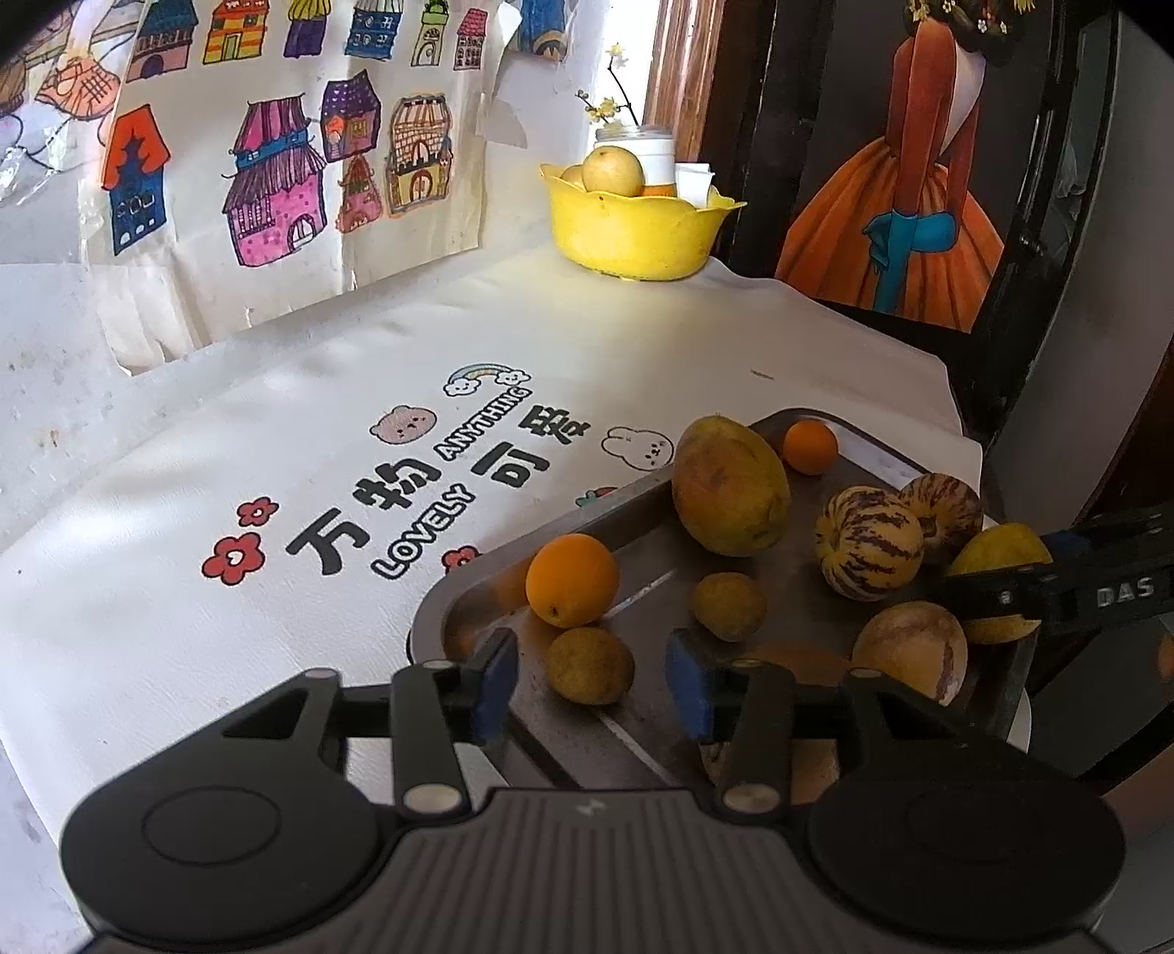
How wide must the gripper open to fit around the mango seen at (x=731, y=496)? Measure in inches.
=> 2.1
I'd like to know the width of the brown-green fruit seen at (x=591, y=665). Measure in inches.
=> 1.2
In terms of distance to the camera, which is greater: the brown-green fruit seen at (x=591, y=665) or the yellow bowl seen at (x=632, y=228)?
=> yellow bowl
